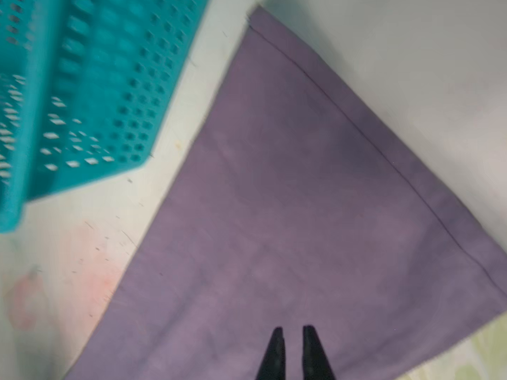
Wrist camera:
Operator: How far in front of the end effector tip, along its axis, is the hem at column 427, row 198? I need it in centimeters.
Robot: Estimated 7.2 cm.
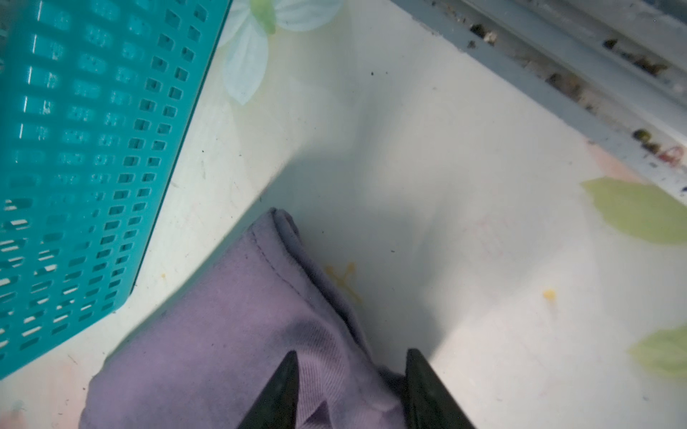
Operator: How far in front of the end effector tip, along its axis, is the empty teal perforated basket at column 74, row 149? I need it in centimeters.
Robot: Estimated 5.1 cm.
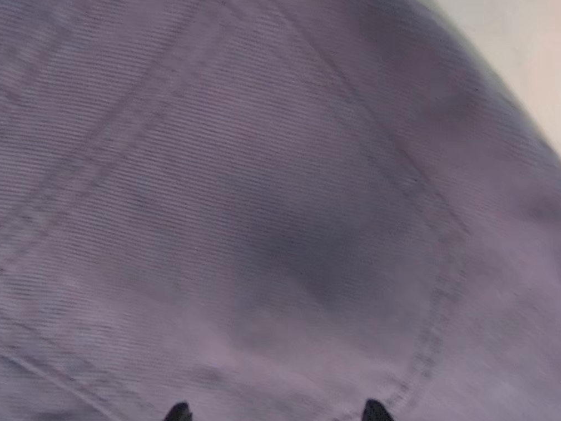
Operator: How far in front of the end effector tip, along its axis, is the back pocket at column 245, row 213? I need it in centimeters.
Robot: Estimated 5.0 cm.
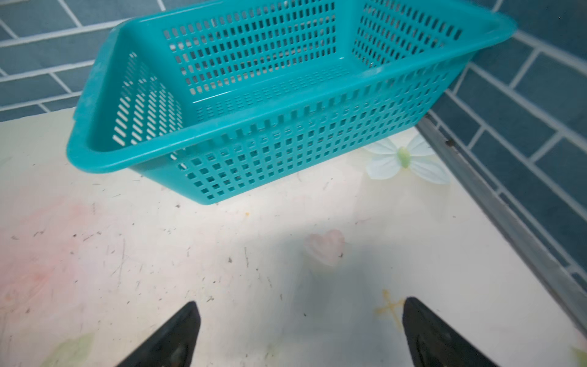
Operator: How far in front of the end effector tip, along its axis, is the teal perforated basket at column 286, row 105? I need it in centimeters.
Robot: Estimated 7.8 cm.
